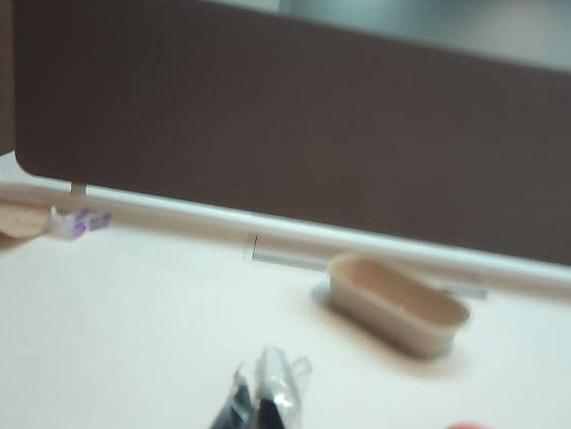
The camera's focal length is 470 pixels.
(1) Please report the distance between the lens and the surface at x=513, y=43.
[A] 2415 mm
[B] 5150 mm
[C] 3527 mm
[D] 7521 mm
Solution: A
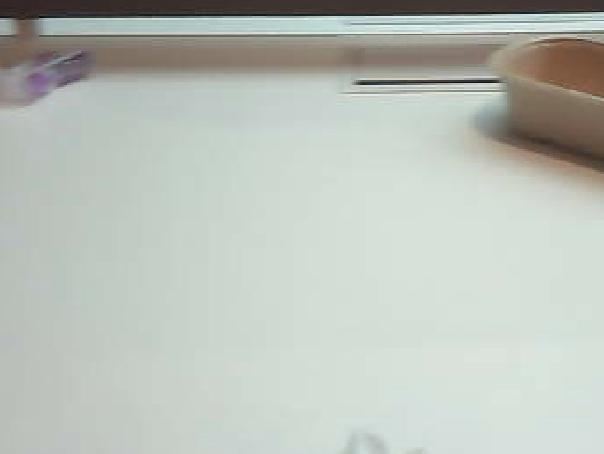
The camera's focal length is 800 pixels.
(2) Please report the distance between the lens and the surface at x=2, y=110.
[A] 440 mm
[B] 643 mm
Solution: B
